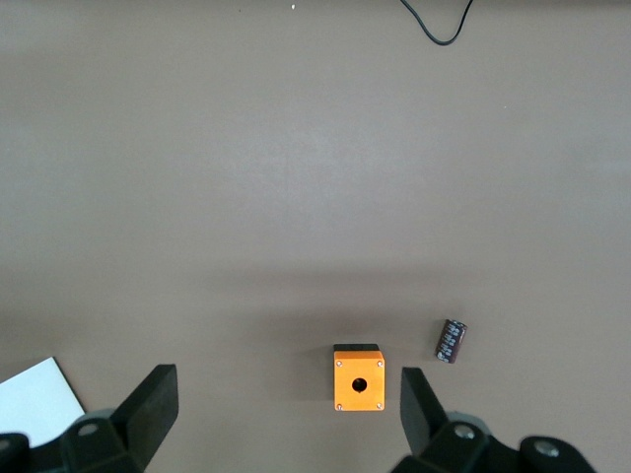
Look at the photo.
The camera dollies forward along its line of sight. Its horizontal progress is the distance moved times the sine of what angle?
Approx. 5°
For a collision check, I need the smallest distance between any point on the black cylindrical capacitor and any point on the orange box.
Approx. 90 mm
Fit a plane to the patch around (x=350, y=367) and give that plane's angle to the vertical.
Approx. 86°
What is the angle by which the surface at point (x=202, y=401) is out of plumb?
Approx. 90°
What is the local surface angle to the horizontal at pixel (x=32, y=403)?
Approx. 89°
